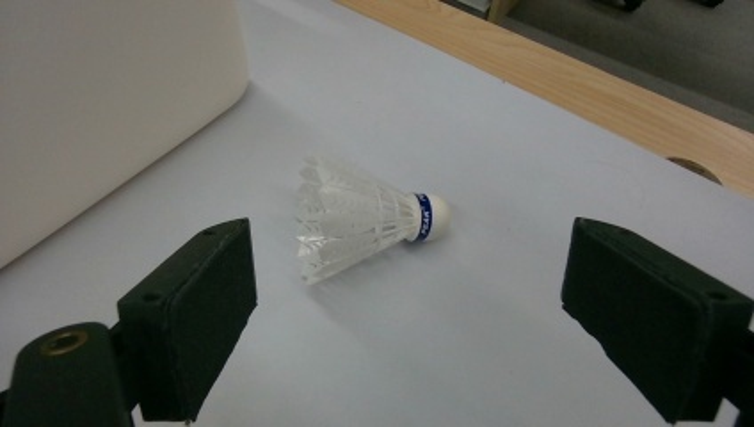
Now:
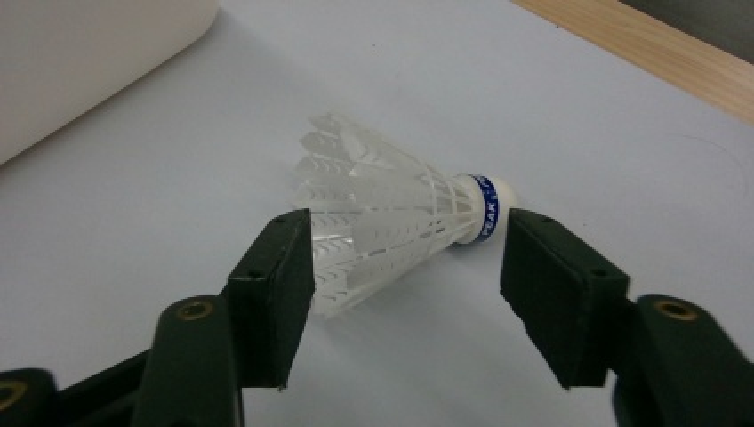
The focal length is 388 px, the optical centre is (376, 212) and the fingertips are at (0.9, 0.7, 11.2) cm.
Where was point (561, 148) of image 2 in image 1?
[496, 172]
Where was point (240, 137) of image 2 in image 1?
[260, 173]
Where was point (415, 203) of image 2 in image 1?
[365, 212]
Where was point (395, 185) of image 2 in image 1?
[351, 200]
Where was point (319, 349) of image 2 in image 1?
[308, 314]
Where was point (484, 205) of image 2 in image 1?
[420, 213]
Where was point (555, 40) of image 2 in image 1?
[501, 92]
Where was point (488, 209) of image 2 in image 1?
[423, 215]
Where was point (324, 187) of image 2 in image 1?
[316, 204]
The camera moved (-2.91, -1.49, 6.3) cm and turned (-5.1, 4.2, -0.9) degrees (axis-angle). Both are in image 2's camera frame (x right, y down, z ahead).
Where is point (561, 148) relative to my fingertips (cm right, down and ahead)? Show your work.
Same point in image 1: (496, 172)
Lens distortion: small
Without the rotation = (496, 172) rotated by (5.1, -4.2, 0.9) degrees = (468, 139)
Shift in x = 468 - 561 = -93 px
Pixels from centre = 468 - 376 = 92 px
Depth = (focal length * move right - pixels from centre * move ahead) / shift = (388 * (-2.91) - 92 * 6.3) / (-93) = (-1129.08 - 579.6) / (-93) = -1708.68 / (-93) = 18.4 cm
Right of the camera = (x - centre x) * depth / focal length = (561 - 376) * 18.4 / 388 = 8.8 cm
Down from the camera = (y - centre y) * depth / focal length = (148 - 212) * 18.4 / 388 = -3.0 cm
From the fingertips = (right, down, depth) - fingertips = (8.8, -3.0, 18.4) - (0.9, 0.7, 11.2) = (7.9, -3.7, 7.2) cm
Is that point where the fingertips would close? no
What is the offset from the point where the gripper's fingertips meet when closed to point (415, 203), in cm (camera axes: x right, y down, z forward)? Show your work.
Same point in image 1: (365, 212)
Lens distortion: small
Without the rotation = (365, 212) rotated by (5.1, -4.2, 0.9) degrees = (337, 177)
Shift in x = 337 - 415 = -78 px
Pixels from centre = 337 - 376 = -39 px
Depth = (focal length * move right - pixels from centre * move ahead) / shift = (388 * (-2.91) - (-39) * 6.3) / (-78) = (-1129.08 - (-245.7)) / (-78) = -883.38 / (-78) = 11.3 cm
Right of the camera = (x - centre x) * depth / focal length = (415 - 376) * 11.3 / 388 = 1.1 cm
Down from the camera = (y - centre y) * depth / focal length = (203 - 212) * 11.3 / 388 = -0.3 cm
From the fingertips = (right, down, depth) - fingertips = (1.1, -0.3, 11.3) - (0.9, 0.7, 11.2) = (0.2, -1.0, 0.1) cm
Is that point where the fingertips would close? yes
